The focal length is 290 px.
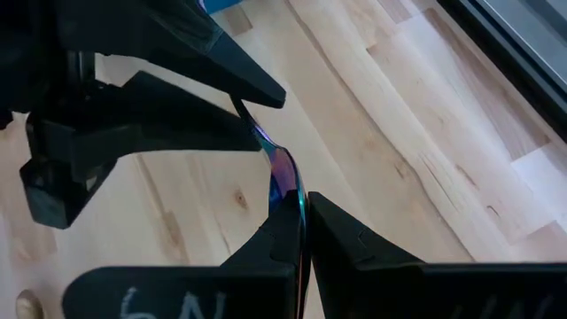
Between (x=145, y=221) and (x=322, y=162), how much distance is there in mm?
170

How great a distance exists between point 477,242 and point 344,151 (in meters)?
0.131

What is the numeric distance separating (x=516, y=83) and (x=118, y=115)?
325mm

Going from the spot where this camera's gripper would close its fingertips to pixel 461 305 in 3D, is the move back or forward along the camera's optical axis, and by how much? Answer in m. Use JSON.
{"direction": "back", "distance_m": 0.074}

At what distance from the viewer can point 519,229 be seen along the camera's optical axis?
23.1 cm

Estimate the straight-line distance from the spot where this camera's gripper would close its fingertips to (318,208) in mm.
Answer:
21

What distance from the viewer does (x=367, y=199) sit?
0.250m

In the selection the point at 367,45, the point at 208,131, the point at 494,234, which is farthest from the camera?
the point at 367,45

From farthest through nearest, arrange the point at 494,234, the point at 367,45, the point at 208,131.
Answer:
1. the point at 367,45
2. the point at 494,234
3. the point at 208,131

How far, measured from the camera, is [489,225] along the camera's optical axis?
23.4 cm

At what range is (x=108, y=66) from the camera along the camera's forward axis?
1.041ft

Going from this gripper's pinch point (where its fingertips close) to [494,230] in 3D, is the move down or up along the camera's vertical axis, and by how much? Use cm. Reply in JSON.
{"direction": "down", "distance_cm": 4.2}

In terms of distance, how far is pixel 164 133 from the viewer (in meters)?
0.121

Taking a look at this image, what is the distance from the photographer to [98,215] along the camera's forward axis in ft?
0.879

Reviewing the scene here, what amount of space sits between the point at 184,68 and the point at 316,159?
0.180 m

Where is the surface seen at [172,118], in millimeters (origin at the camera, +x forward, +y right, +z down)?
(124, -47, -16)

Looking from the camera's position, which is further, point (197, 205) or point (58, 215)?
point (197, 205)

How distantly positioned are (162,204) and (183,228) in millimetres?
31

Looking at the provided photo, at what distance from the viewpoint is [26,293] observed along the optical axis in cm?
25.1

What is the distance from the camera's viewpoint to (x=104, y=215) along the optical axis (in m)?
0.267

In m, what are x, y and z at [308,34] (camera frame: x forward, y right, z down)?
(0.305, 0.028, -0.130)

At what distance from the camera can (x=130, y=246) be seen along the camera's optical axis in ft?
0.842

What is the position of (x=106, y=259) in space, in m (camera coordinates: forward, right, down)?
(0.255, -0.157, 0.092)

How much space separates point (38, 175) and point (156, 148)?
5.3 cm

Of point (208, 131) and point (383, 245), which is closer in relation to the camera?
point (383, 245)

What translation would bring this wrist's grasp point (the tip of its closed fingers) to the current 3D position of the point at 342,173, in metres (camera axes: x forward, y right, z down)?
(0.150, 0.044, -0.003)
